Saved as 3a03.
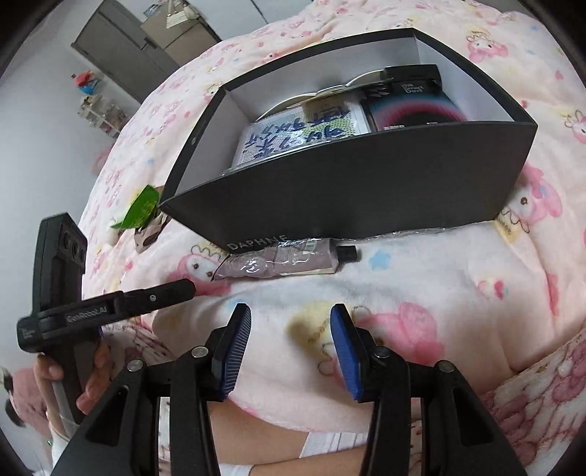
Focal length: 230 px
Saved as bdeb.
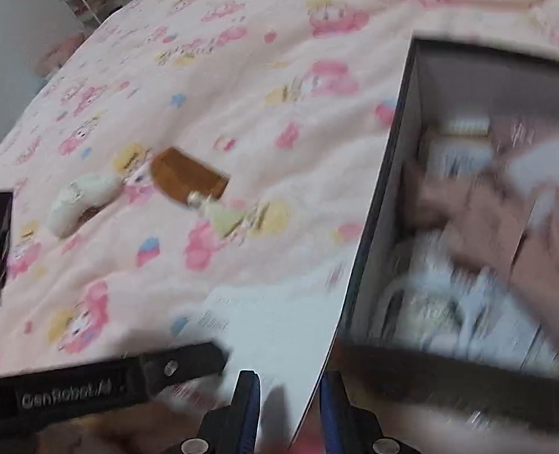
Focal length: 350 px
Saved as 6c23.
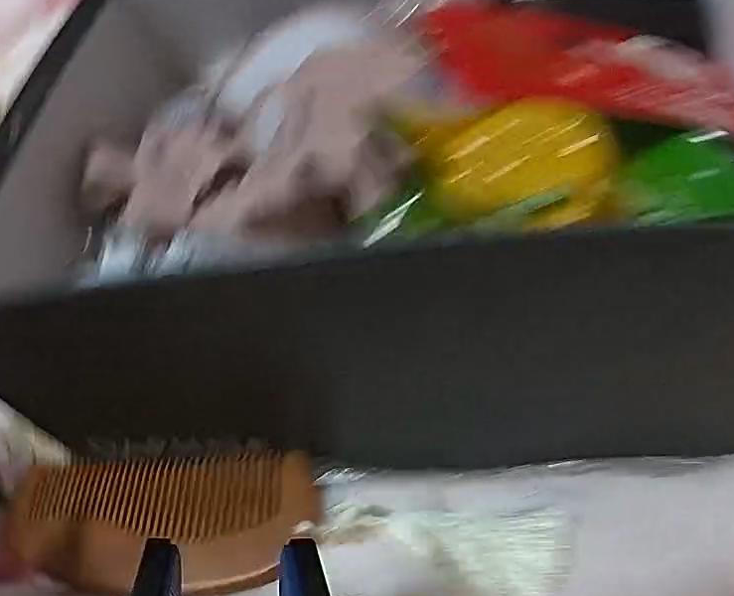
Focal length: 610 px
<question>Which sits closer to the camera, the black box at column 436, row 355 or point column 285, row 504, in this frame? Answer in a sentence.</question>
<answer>In this photo, of the black box at column 436, row 355 and point column 285, row 504, the one closer to the camera is the black box at column 436, row 355.</answer>
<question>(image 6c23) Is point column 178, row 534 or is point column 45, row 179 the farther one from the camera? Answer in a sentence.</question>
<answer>Of point column 178, row 534 and point column 45, row 179, the one farther from the camera is point column 45, row 179.</answer>
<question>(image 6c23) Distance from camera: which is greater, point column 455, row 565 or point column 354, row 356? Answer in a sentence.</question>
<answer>Of point column 455, row 565 and point column 354, row 356, the one farther from the camera is point column 455, row 565.</answer>
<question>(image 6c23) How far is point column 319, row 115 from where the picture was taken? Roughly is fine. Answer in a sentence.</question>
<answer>Point column 319, row 115 lies at roughly 21 centimeters from the camera.</answer>
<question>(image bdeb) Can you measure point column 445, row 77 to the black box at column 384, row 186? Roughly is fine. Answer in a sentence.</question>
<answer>The distance of point column 445, row 77 from the black box at column 384, row 186 is about 16 centimeters.</answer>
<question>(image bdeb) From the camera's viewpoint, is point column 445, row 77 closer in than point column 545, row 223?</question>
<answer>no</answer>
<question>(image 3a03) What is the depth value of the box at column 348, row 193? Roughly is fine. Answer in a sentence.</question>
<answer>The estimated depth of the box at column 348, row 193 from the camera is 14 centimeters.</answer>
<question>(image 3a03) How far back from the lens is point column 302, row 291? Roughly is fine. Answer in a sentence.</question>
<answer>The camera is separated from point column 302, row 291 by 18 centimeters.</answer>
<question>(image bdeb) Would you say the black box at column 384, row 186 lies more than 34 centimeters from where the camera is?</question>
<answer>no</answer>
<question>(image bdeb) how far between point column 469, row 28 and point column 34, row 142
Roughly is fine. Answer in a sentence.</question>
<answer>Measured in 3D, the distance from point column 469, row 28 to point column 34, row 142 is 80 centimeters.</answer>
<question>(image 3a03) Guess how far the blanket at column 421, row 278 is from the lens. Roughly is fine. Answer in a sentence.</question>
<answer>The estimated depth of the blanket at column 421, row 278 from the camera is 15 centimeters.</answer>
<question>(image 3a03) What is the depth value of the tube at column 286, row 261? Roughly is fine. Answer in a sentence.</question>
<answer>The tube at column 286, row 261 lies at roughly 20 centimeters from the camera.</answer>
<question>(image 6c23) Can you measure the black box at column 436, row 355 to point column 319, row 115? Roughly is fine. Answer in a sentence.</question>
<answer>As the crow flies, the black box at column 436, row 355 to point column 319, row 115 is 11 centimeters.</answer>
